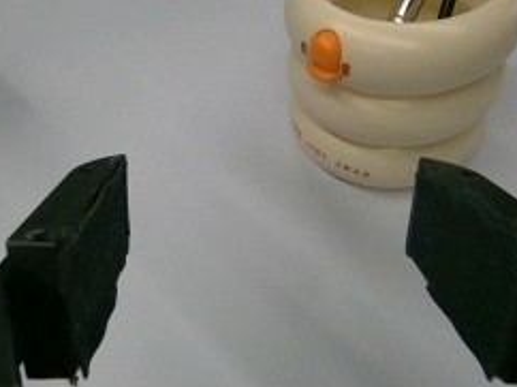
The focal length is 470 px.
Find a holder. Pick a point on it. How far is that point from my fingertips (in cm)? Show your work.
Where the fingertips would meet: at (260, 178), depth ≈ 11.2 cm
Holder: at (400, 56), depth ≈ 17.8 cm
Forward = object depth − fingertip depth = 17.8 − 11.2 = 6.6 cm
Right of the fingertips ≈ 5.9 cm
Down from the fingertips ≈ -4.3 cm
Distance = √(forward² + right² + down²) = √(6.6² + 5.9² + (-4.3)²) = 9.8 cm
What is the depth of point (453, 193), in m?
0.084
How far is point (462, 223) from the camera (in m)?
0.081
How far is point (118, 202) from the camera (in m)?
0.091
